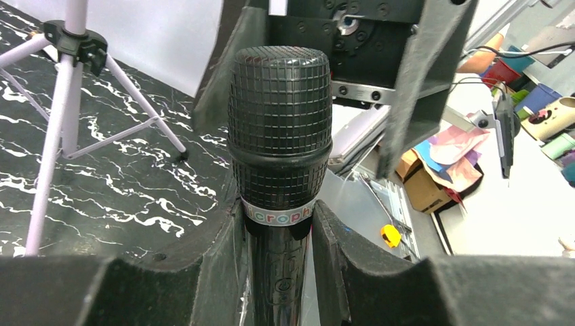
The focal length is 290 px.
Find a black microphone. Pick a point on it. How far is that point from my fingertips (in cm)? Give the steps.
Where the fingertips would meet: at (277, 200), depth: about 14.9 cm
Black microphone: at (280, 89), depth: about 10.0 cm
Ahead = object depth - fingertip depth = 10.0 - 14.9 = -4.9 cm
Right of the fingertips: about 0.2 cm
Down from the fingertips: about -4.3 cm
Distance = sqrt(ahead^2 + right^2 + down^2) = sqrt((-4.9)^2 + 0.2^2 + (-4.3)^2) = 6.5 cm
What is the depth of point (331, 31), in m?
0.17
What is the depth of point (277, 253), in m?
0.13
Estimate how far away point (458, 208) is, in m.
2.51
